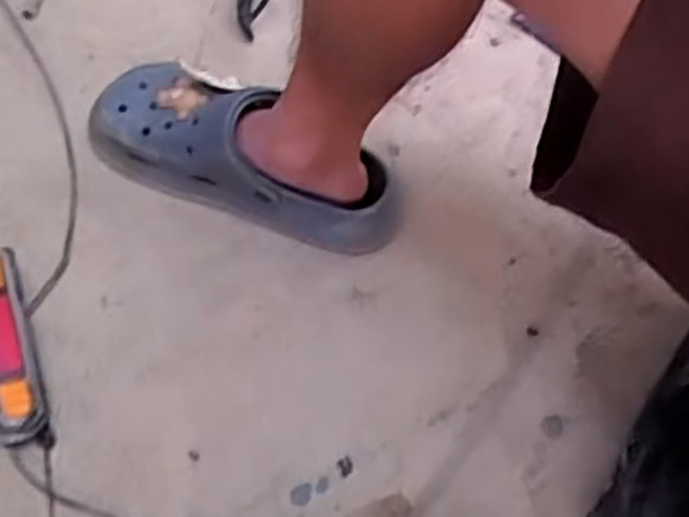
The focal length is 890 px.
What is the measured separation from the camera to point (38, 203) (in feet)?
2.502

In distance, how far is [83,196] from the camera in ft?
2.543

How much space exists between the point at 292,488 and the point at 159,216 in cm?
25.7

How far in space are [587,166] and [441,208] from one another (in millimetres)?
324

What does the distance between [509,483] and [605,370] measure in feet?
0.401

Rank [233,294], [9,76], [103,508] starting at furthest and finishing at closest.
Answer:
[9,76] → [233,294] → [103,508]

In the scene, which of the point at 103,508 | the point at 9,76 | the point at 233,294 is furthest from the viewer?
the point at 9,76

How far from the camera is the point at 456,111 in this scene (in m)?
0.821

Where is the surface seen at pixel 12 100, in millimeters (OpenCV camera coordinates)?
(-306, -146, 805)

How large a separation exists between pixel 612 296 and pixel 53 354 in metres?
0.457

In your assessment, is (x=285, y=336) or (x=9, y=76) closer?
(x=285, y=336)

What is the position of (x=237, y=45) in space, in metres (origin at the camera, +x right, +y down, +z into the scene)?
(-0.106, -0.210, 0.857)

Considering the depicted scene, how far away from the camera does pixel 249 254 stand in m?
0.754

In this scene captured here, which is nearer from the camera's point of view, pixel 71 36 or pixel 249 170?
pixel 249 170

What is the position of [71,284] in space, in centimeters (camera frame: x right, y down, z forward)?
(-22.5, 2.0, 73.6)

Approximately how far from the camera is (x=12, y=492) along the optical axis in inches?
26.22

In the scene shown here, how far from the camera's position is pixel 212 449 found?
0.686m

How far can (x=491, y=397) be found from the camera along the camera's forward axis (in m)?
0.716

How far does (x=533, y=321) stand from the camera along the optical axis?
743mm

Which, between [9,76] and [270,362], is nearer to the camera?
[270,362]

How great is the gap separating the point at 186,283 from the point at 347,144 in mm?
188

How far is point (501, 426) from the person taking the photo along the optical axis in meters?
0.710

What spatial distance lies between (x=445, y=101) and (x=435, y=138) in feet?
0.129
